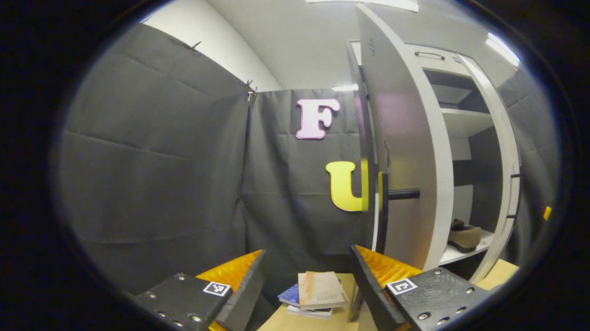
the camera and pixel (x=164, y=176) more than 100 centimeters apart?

no

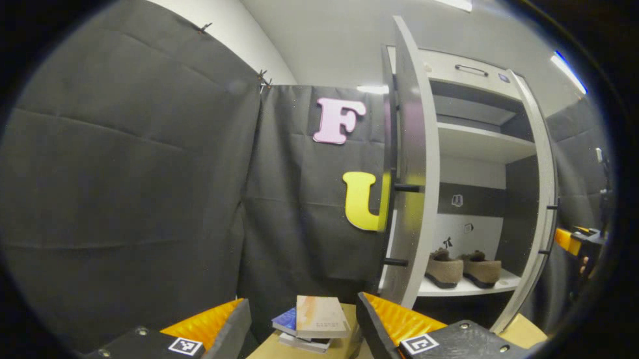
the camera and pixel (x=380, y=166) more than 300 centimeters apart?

no

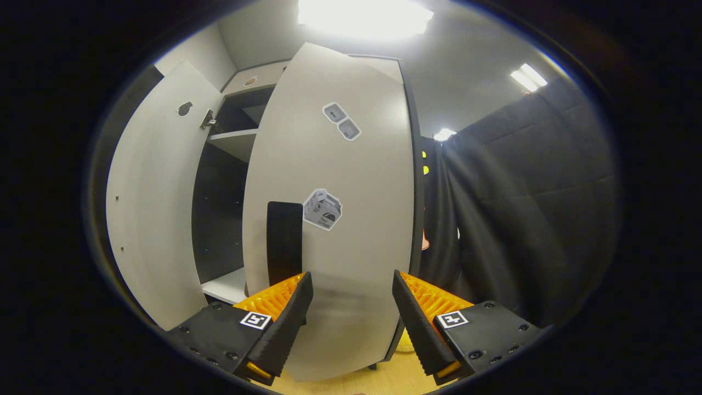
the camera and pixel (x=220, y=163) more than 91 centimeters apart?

no

